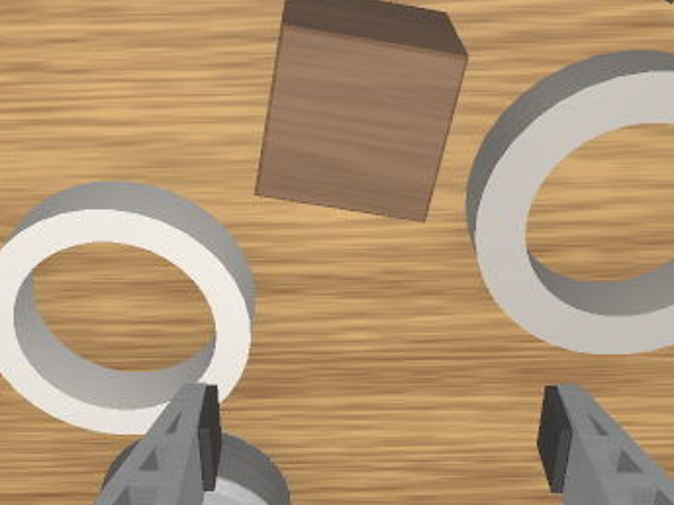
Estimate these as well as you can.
Of the two, the cube seen at column 359, row 104 and the spot at column 529, row 167, which one is farther back?
=> the spot at column 529, row 167
Of the two, the spot at column 586, row 163 and the spot at column 437, row 425, which one is farther back?
=> the spot at column 437, row 425
Of the two, the spot at column 669, row 378 and the spot at column 200, row 130, which one is farther back?
=> the spot at column 669, row 378
Of the two, the spot at column 381, row 53 and the spot at column 79, row 239, which one is farther back?
=> the spot at column 79, row 239
How far apart are the spot at column 437, row 425 and the cube seen at column 359, row 104 in real space, point to point? Measure in cm.
=> 17.9 cm
What is the direct line distance between the spot at column 381, row 53 and the spot at column 586, row 163? Measure in cm.
=> 11.2 cm
